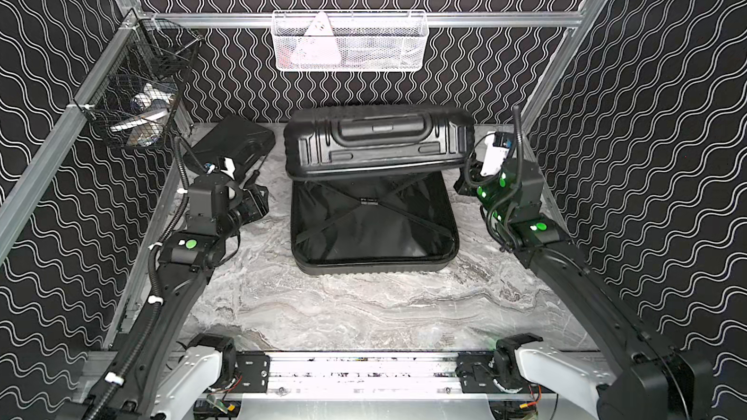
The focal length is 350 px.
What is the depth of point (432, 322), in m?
0.825
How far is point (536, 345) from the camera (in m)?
0.642
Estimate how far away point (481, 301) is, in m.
0.856
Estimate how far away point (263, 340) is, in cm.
80.4
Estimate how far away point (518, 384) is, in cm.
69.1
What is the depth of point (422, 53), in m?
0.920
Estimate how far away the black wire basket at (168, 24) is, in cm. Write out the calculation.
True size ~ 19.0 cm
Endpoints: (132, 10), (203, 38)
Apparent size = sqrt((203 - 132)**2 + (38 - 10)**2) = 76 px
Distance from the camera = focal length * true size / apparent size = 350 * 19.0 / 76 = 87.5 cm
